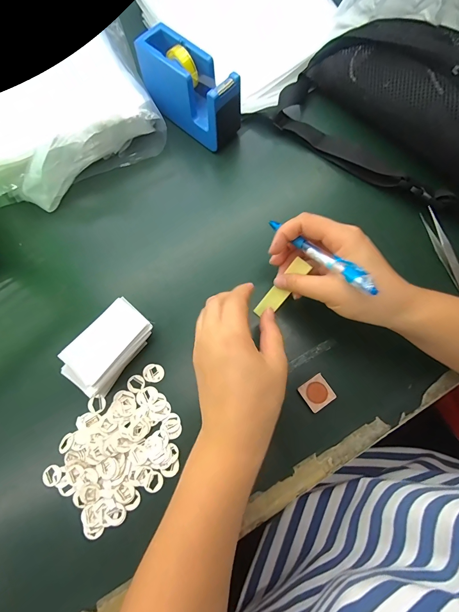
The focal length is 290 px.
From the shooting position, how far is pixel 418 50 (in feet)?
1.063

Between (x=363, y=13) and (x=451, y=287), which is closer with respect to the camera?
(x=451, y=287)

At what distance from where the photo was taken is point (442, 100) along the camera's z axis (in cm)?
32.1

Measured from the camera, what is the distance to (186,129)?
383mm

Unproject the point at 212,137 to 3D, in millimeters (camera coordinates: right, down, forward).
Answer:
(-21, -210, 360)

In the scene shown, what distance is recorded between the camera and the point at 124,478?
0.276 metres

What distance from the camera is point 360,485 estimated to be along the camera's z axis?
0.293 m

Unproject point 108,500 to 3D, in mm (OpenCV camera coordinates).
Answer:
(-113, 183, 271)

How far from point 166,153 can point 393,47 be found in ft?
0.976

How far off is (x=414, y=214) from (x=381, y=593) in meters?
0.365

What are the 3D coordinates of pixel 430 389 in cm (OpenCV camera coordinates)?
(21.0, 8.7, 30.1)

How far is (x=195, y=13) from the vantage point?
0.511 m

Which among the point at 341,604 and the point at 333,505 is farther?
the point at 333,505

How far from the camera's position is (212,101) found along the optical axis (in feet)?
1.029

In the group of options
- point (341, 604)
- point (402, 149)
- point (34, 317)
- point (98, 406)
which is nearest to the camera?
point (341, 604)

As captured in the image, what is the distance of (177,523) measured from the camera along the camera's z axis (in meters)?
0.212

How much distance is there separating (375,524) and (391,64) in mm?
500

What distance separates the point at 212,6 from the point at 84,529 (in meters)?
0.779

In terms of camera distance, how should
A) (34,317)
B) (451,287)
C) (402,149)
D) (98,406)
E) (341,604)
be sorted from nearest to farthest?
(341,604)
(98,406)
(451,287)
(402,149)
(34,317)

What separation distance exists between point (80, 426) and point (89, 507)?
73mm

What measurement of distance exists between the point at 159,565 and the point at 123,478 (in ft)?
0.299

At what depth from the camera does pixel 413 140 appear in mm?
362

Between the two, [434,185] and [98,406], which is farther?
[434,185]
